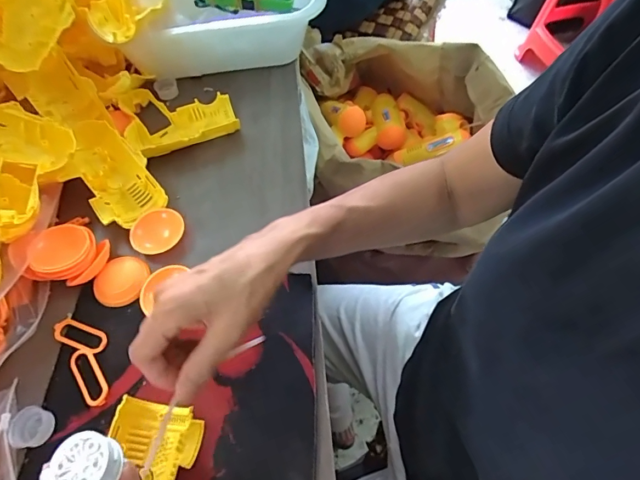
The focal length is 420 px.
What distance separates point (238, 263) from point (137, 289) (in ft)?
0.544

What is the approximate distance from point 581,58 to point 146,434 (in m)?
0.402

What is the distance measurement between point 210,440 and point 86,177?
287mm

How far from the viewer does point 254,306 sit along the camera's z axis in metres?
0.282

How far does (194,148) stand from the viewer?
1.638ft

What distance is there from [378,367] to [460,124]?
508 millimetres

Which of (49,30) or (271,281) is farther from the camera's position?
(49,30)

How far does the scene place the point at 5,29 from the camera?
0.412 meters

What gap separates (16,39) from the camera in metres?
0.418

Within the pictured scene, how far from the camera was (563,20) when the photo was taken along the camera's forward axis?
158.8cm

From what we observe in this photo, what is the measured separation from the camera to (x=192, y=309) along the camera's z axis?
10.79 inches

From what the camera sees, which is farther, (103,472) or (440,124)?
(440,124)

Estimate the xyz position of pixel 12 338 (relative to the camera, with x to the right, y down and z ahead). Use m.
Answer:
(-0.275, 0.087, 0.364)

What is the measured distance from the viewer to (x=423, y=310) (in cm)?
51.4

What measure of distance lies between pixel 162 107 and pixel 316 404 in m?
0.389

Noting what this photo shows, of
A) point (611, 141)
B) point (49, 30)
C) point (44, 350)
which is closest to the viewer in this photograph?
point (611, 141)

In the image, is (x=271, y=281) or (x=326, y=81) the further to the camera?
(x=326, y=81)

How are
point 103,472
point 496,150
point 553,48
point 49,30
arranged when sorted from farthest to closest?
1. point 553,48
2. point 49,30
3. point 496,150
4. point 103,472

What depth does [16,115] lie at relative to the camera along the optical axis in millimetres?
411

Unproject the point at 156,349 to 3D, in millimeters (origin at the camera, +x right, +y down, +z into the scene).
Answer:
(-109, 73, 277)

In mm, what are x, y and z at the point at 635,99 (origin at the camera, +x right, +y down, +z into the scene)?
(153, -69, 207)

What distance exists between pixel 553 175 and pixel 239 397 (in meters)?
0.289

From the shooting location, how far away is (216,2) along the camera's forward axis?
1.654 ft
